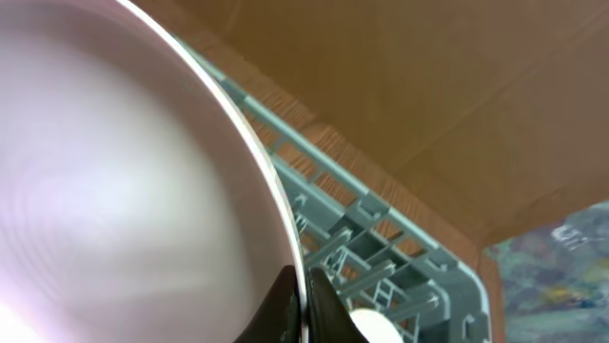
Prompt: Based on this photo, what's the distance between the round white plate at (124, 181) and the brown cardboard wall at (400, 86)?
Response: About 41.7 cm.

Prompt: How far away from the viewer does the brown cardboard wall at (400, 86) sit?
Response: Roughly 44.5 cm from the viewpoint.

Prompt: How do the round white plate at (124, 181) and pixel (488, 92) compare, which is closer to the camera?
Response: Going with the round white plate at (124, 181).

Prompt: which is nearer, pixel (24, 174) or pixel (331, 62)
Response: Pixel (24, 174) sits closer.

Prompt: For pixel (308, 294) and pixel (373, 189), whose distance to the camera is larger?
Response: The farther one is pixel (373, 189).

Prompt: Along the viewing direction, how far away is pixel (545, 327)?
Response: That's 56.4 cm.

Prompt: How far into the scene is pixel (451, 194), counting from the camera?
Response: 50.1 cm from the camera.

